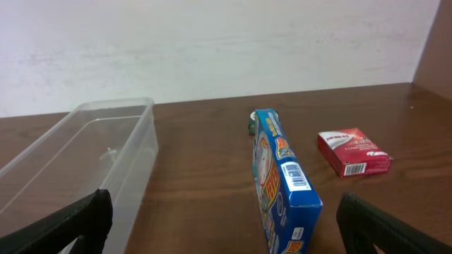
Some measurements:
- On which side, left or right, of the fingers is the container at column 93, row 154?
- Left, that's it.
- How far from the tips of my gripper is the blue box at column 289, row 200 (cm)?
- Around 10.7 centimetres, I'd say.
- Tell me the distance from the viewpoint to the container at column 93, row 154. (in cm)
- The camera is 40.5 centimetres from the container at column 93, row 154.
